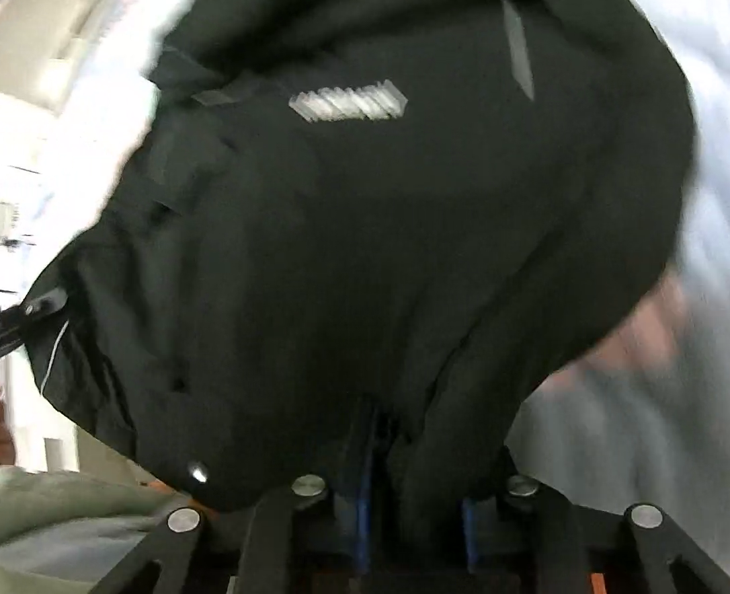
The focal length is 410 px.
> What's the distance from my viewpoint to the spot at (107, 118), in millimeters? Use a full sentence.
The spot at (107, 118) is at a depth of 556 millimeters.
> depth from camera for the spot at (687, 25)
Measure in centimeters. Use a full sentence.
The depth of the spot at (687, 25) is 14.6 centimeters.
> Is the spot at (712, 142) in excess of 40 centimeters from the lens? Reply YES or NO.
NO
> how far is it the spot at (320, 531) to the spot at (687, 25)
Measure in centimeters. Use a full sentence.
The vector from the spot at (320, 531) to the spot at (687, 25) has a length of 29.2 centimeters.
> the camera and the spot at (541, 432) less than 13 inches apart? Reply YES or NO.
YES
